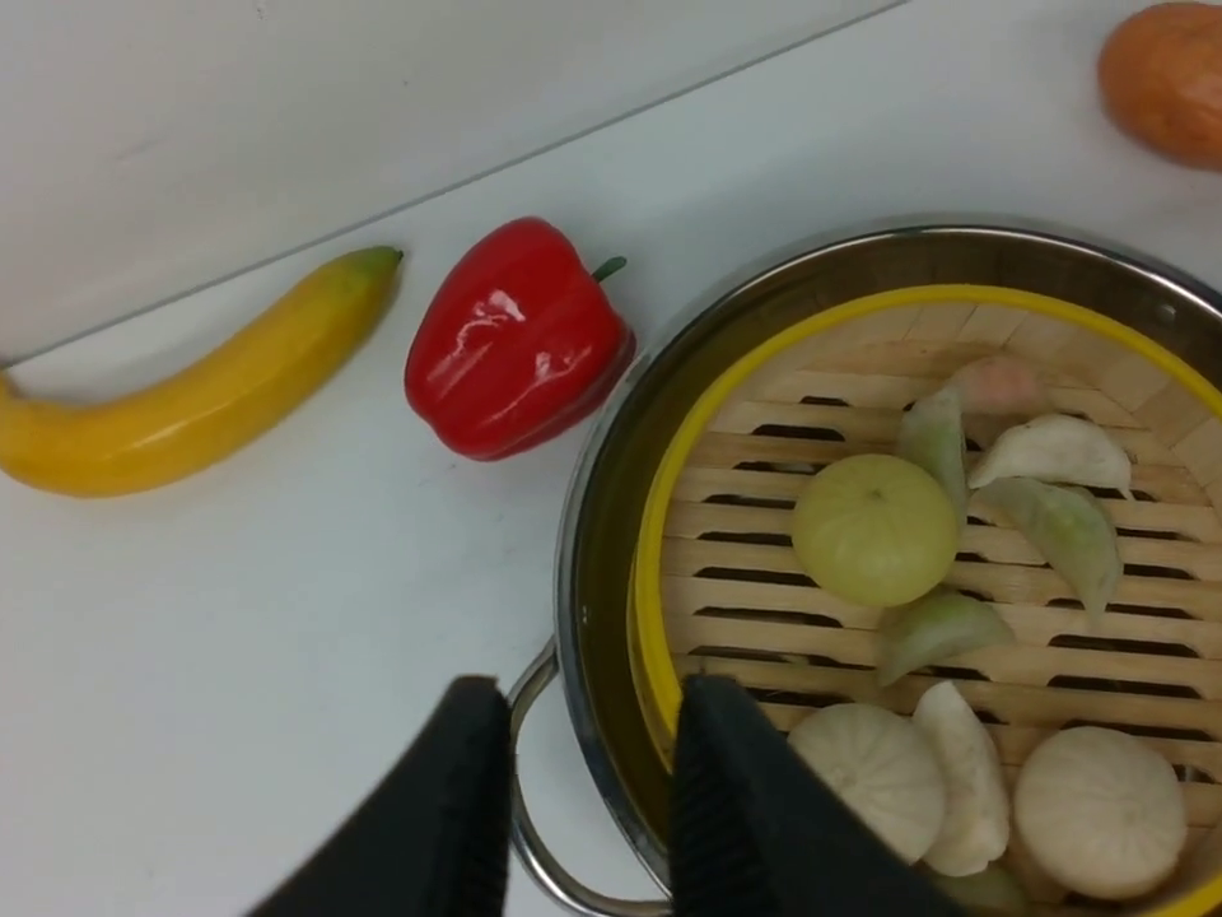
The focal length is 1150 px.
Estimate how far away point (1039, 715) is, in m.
0.394
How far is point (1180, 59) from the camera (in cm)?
46.3
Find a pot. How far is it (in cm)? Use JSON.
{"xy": [955, 271], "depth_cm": 42.0}
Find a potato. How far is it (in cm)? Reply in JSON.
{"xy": [1216, 74], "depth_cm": 45.5}
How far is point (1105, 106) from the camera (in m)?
0.527
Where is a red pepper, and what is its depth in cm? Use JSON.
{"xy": [526, 341], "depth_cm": 42.3}
